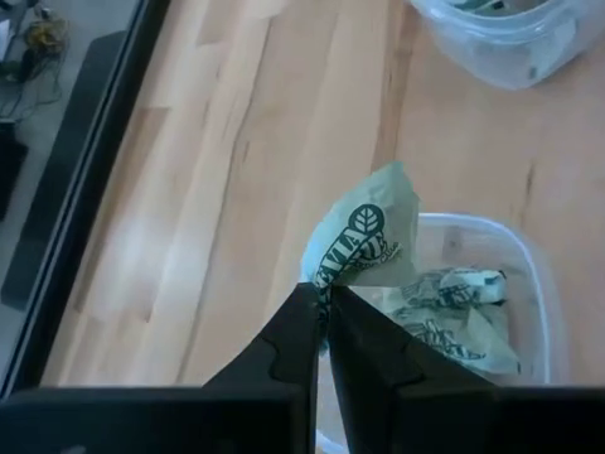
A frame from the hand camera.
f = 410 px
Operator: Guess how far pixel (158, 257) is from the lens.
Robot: 27.9cm.
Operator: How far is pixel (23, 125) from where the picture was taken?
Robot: 239.8cm.
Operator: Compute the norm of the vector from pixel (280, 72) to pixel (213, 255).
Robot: 13.0cm.
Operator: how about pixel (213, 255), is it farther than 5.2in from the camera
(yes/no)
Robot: Yes.
